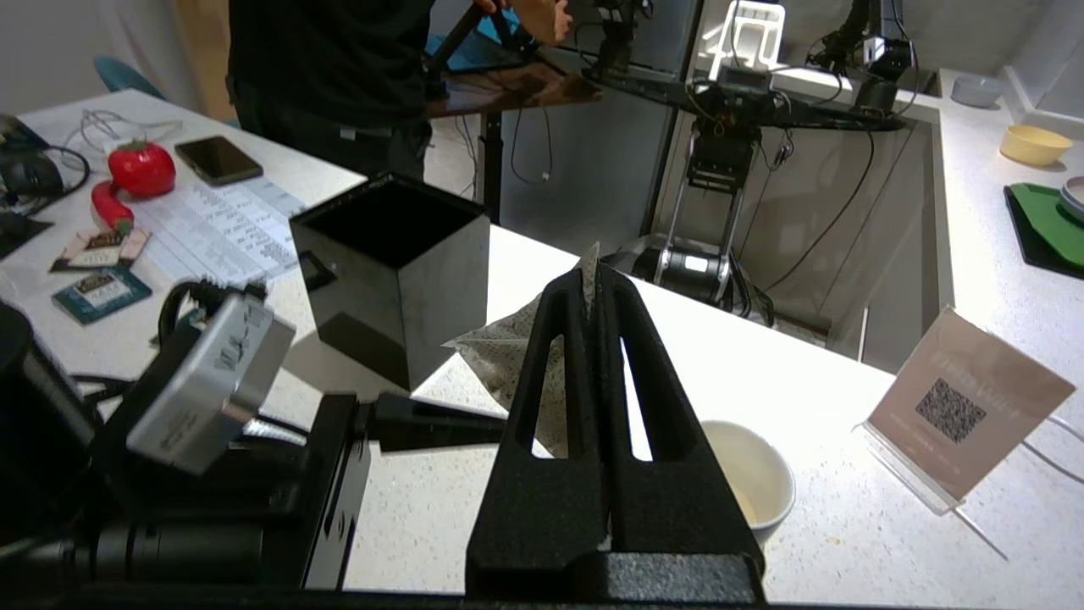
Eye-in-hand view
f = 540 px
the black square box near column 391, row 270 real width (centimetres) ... 18.8
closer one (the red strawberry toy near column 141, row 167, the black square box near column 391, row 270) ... black square box
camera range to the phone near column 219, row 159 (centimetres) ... 86.6
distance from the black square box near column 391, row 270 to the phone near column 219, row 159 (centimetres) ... 61.4
